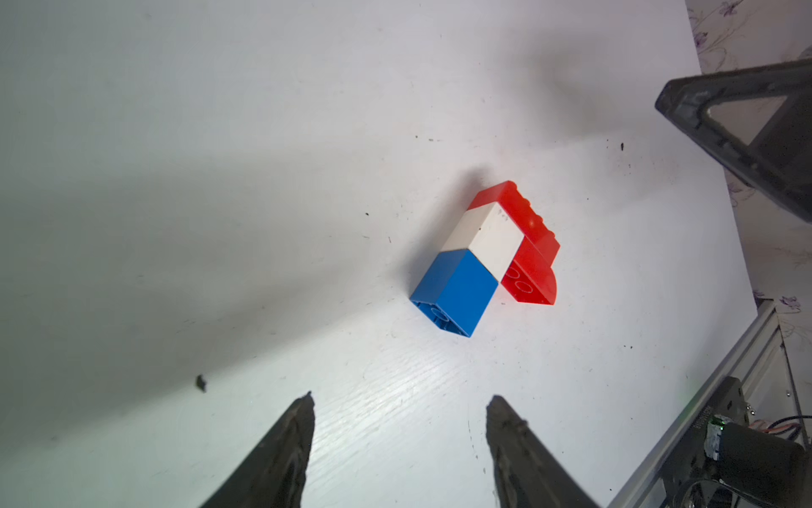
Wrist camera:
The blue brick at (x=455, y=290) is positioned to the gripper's right.
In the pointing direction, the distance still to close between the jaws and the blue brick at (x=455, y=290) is 0.077 m.
